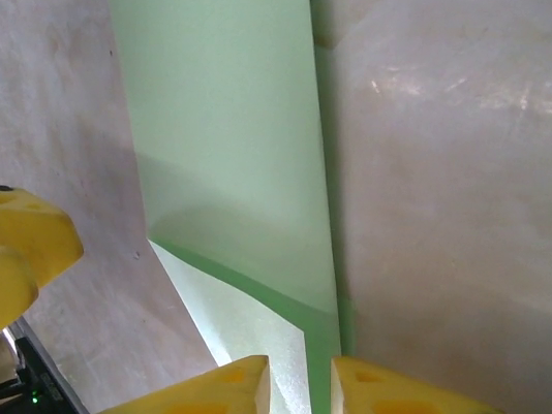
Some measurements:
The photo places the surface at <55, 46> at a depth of 20.1 centimeters.
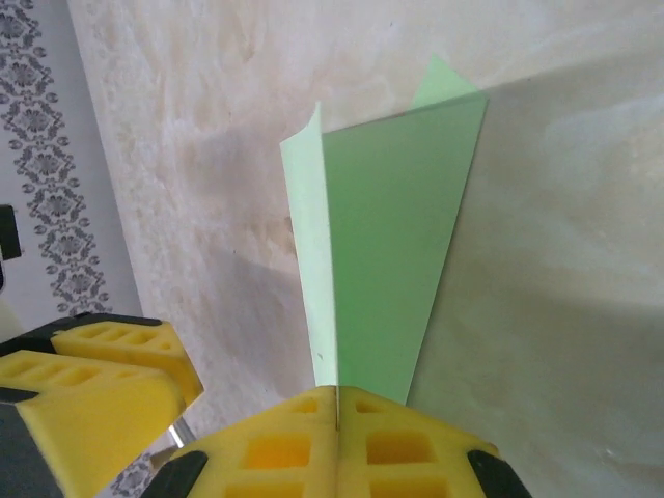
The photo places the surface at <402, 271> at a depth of 11.5 centimeters.
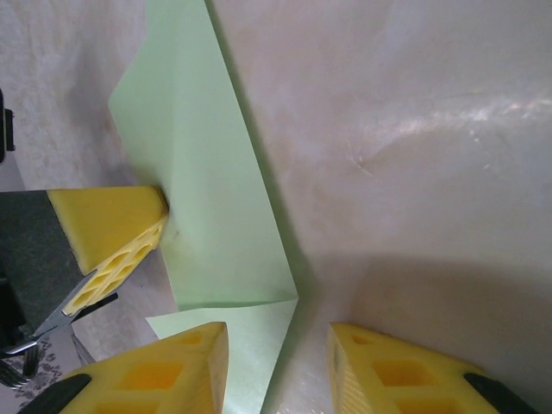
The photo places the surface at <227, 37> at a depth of 9.2 centimeters.
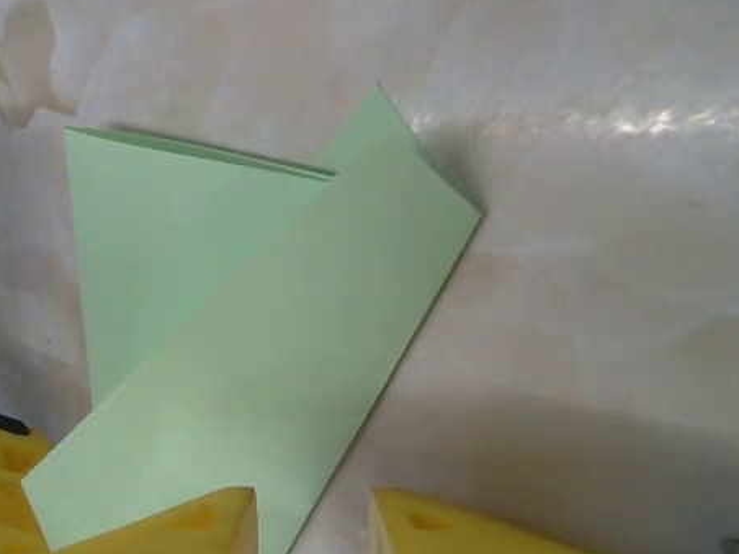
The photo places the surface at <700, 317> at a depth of 6.4 centimeters.
